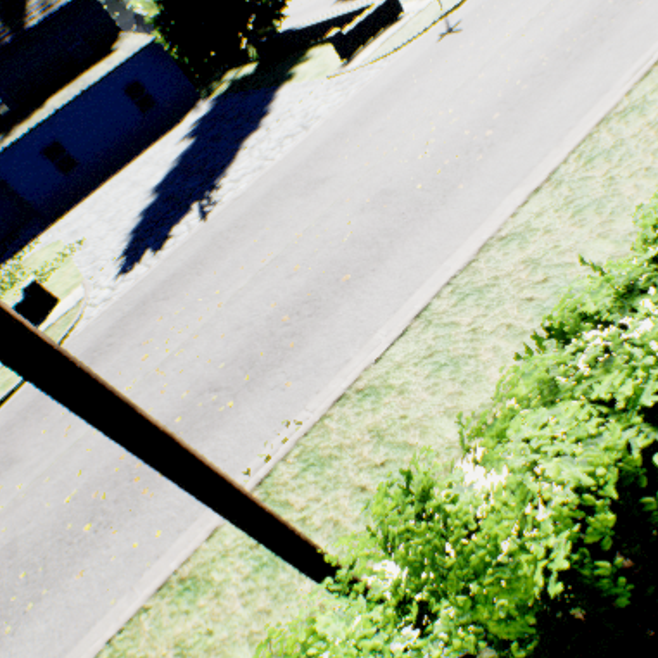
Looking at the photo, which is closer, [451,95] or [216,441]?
[216,441]

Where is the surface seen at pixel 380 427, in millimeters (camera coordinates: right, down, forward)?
(576, 1031, 5852)

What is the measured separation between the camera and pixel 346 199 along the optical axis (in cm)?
1067

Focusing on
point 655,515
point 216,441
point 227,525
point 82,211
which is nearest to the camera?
point 655,515

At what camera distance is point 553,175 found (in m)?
7.12

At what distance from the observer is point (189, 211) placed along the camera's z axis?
1589 centimetres

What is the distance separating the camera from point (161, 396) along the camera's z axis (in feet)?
30.7

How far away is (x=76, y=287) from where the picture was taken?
54.8 ft

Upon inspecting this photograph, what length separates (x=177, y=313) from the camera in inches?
447

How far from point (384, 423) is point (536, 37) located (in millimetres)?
9557

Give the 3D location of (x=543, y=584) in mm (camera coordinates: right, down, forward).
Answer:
(966, 1140, 2412)

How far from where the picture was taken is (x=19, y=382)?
44.5ft

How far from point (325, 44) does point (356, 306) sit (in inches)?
742

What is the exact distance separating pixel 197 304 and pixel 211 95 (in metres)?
22.1

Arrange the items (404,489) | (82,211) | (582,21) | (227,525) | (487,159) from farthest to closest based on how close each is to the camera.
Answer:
1. (82,211)
2. (582,21)
3. (487,159)
4. (227,525)
5. (404,489)

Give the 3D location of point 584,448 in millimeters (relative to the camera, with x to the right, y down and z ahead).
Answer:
(1238, 572, 2554)

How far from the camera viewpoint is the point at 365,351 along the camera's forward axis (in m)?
7.10

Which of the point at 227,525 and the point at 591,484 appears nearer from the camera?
the point at 591,484

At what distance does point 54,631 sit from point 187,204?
39.8 ft

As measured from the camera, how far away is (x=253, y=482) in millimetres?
6452

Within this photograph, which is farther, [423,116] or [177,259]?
[177,259]

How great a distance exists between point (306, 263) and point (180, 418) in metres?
3.28

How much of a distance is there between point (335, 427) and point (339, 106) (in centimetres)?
1156
